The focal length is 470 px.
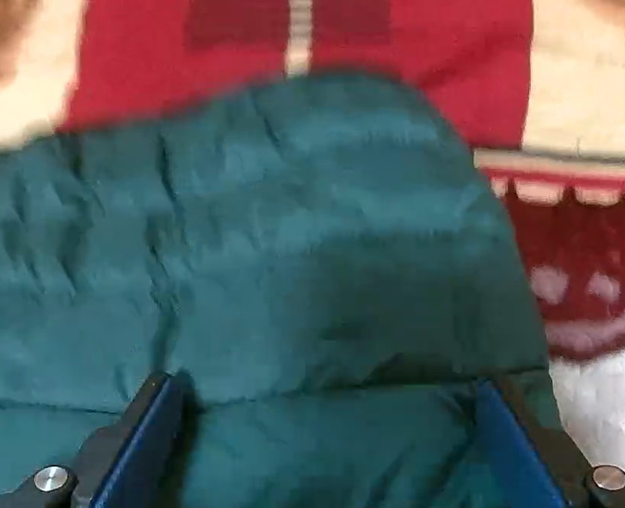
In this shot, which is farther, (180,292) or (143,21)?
(143,21)

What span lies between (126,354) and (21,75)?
24.7 centimetres

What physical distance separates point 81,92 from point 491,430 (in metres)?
0.281

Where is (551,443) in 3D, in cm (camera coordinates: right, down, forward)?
(4.5, 3.6, 7.7)

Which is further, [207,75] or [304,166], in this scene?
[207,75]

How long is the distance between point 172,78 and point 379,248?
18.5 cm

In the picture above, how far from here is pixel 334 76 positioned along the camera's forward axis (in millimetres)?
196

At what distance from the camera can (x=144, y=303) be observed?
0.137m

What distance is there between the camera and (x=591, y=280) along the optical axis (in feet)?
0.753

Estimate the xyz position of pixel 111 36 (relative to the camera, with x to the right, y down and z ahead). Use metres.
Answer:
(-0.124, -0.134, 0.253)

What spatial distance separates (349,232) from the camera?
0.465 feet

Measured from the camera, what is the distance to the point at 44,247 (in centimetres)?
15.3

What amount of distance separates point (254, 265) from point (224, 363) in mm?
33

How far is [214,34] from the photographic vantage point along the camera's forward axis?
0.824 ft

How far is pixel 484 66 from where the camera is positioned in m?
0.245

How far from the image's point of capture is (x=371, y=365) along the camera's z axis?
11.5 centimetres

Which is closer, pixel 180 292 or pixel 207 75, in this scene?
pixel 180 292

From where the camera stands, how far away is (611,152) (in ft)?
0.772

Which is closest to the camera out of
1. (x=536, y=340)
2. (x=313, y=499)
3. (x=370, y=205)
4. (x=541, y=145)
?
(x=313, y=499)

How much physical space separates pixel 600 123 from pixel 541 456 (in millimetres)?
235

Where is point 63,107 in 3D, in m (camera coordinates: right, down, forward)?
(-0.156, -0.092, 0.258)

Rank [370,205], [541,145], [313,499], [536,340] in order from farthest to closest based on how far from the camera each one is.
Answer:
[541,145] > [370,205] > [536,340] > [313,499]
